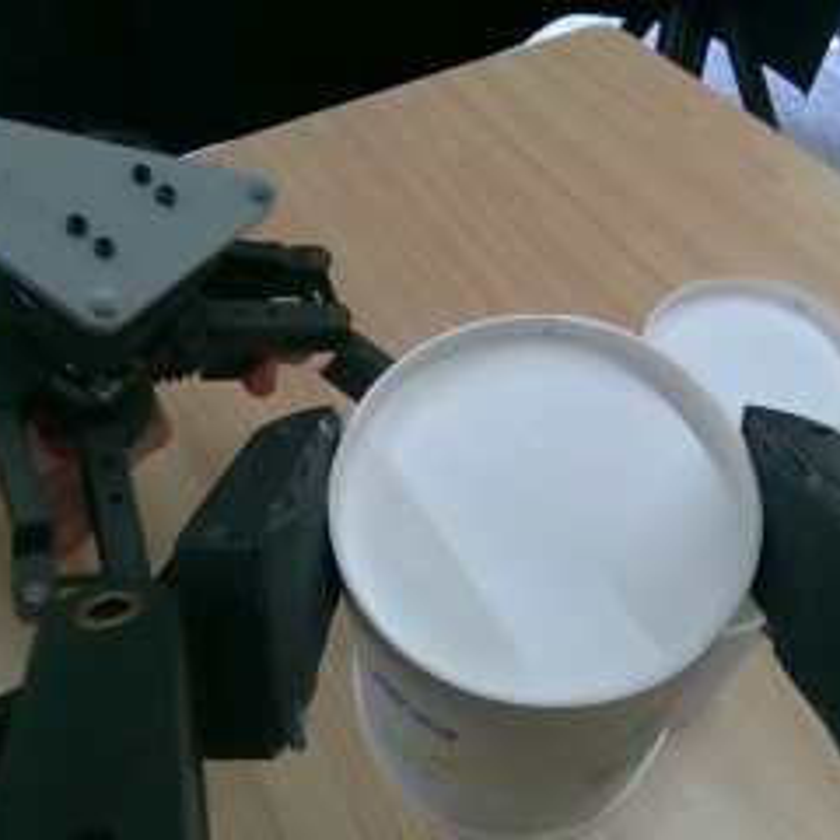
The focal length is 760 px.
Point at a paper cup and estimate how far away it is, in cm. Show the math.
Location: (547, 498)
Opposite edges: (344, 575), (750, 575)
Apparent size = 750 − 344 = 406 px
True size ≈ 4.4 cm
Depth = focal length × true size ÷ apparent size = 760 × 4.4 ÷ 406 = 8.2 cm
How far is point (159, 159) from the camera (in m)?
0.182
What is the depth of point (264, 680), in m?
0.071
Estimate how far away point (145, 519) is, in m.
0.355
